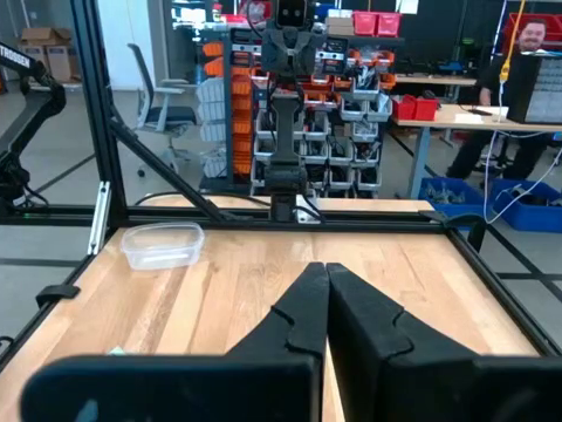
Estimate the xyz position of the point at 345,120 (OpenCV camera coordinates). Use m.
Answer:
(0.378, -0.527, 2.194)

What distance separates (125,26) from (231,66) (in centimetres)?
237.5

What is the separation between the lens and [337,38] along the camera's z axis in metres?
2.001

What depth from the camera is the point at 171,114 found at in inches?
124.46

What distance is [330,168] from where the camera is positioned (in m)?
2.357

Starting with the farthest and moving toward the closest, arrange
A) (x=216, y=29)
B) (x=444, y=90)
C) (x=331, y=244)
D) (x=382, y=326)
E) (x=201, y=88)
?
(x=444, y=90) → (x=201, y=88) → (x=216, y=29) → (x=331, y=244) → (x=382, y=326)

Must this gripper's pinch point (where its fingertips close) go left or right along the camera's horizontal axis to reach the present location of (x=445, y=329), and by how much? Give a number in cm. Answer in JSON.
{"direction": "right", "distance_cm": 23.4}

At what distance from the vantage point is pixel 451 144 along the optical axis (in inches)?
153.59

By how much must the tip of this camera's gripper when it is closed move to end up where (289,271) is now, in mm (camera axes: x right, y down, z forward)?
(4, 91, 579)

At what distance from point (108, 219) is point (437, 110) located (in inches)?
84.24

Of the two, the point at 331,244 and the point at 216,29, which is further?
the point at 216,29

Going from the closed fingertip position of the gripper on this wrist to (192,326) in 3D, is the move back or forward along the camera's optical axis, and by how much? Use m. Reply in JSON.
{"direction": "forward", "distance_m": 0.448}

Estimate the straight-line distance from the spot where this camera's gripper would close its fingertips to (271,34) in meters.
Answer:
0.524

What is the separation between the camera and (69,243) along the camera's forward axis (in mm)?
2277

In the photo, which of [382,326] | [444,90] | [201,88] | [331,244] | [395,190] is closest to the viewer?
[382,326]

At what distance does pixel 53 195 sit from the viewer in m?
2.755

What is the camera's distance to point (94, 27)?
67.7 centimetres

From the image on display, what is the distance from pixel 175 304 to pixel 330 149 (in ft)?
6.094

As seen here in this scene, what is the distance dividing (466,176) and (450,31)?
2109 mm

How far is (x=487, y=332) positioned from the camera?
0.553 meters

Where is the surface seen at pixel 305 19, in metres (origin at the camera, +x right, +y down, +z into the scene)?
(0.036, -0.291, 0.572)

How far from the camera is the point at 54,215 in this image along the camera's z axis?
82.7 cm

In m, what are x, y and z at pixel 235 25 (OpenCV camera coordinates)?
(-0.296, -1.218, 2.478)

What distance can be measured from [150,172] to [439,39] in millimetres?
3341

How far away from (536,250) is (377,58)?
4.930ft

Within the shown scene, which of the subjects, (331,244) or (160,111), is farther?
(160,111)

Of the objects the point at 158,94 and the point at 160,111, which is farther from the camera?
the point at 158,94
